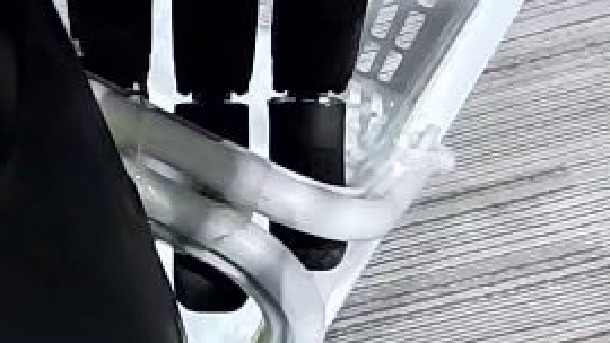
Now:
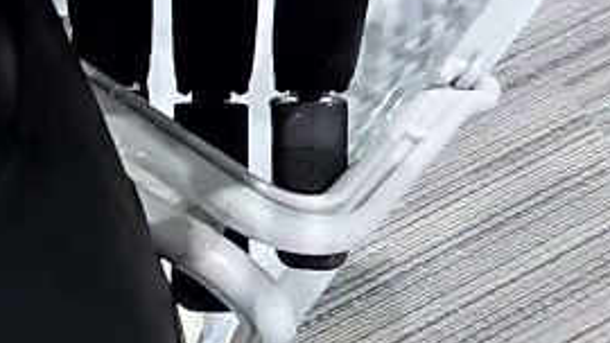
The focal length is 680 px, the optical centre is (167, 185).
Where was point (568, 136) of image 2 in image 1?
out of view
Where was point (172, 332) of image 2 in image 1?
on the gripper
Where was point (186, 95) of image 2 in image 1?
on the gripper
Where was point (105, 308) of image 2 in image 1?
on the gripper
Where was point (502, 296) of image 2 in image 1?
out of view
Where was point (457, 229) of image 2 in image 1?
out of view
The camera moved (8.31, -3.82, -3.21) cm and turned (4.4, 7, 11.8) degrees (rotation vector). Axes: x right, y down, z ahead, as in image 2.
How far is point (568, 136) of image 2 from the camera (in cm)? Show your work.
Same point in image 1: out of view, so can't triangulate
Estimated depth ≈ 68.1 cm
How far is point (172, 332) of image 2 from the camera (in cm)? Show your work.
Same point in image 1: it moves with the camera, so can't triangulate
Estimated depth ≈ 8.7 cm
